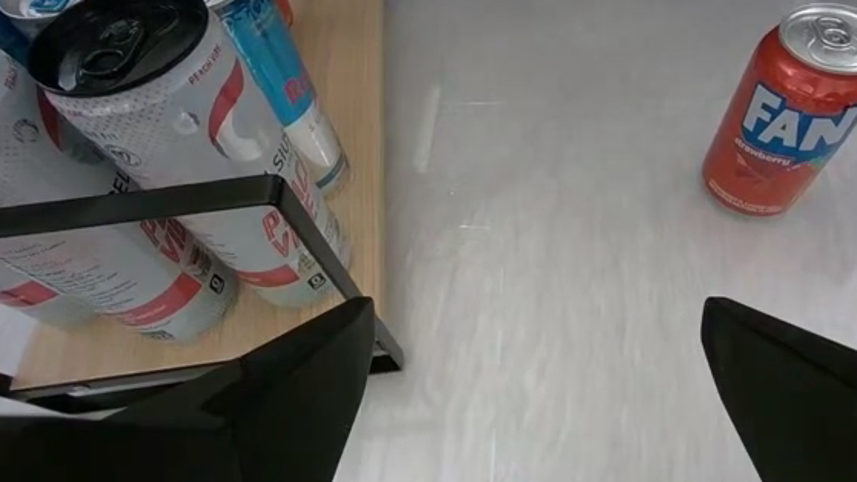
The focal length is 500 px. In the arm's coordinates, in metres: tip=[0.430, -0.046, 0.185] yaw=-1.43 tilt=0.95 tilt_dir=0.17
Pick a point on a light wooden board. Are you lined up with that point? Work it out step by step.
Light wooden board: pixel (100, 350)
Spot straight below the gripper: (524, 466)
Gap right in the image ≈ -0.223 m
Gap up in the image ≈ 0.051 m
Image right, in the arm's axes = (cos(yaw), sin(yaw)) = (cos(-1.43), sin(-1.43)) = (0.140, -0.990)
Image up, in the arm's axes = (-sin(yaw), cos(yaw)) = (0.990, 0.140)
Move = gap right × image right + gap up × image up = -0.223 × (0.140, -0.990) + 0.051 × (0.990, 0.140) = (0.019, 0.228) m
New position = tip + move = (0.430, -0.046) + (0.019, 0.228) = (0.449, 0.182) m
Distance to move = √(0.019² + 0.228²) = 0.229 m
Lined up (within 0.02 m)? 0.229 ≥ 0.02, so no
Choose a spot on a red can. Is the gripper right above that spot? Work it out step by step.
Red can: pixel (816, 74)
Spot straight below the gripper: (524, 466)
Gap right in the image ≈ 0.149 m
Gap up in the image ≈ 0.154 m
Image right, in the arm's axes = (cos(yaw), sin(yaw)) = (cos(-1.43), sin(-1.43)) = (0.140, -0.990)
Image up, in the arm's axes = (-sin(yaw), cos(yaw)) = (0.990, 0.140)
Move = gap right × image right + gap up × image up = 0.149 × (0.140, -0.990) + 0.154 × (0.990, 0.140) = (0.173, -0.126) m
New position = tip + move = (0.430, -0.046) + (0.173, -0.126) = (0.603, -0.172) m
Distance to move = √(0.173² + (-0.126)²) = 0.214 m
Lined up (within 0.02 m)? 0.214 ≥ 0.02, so no
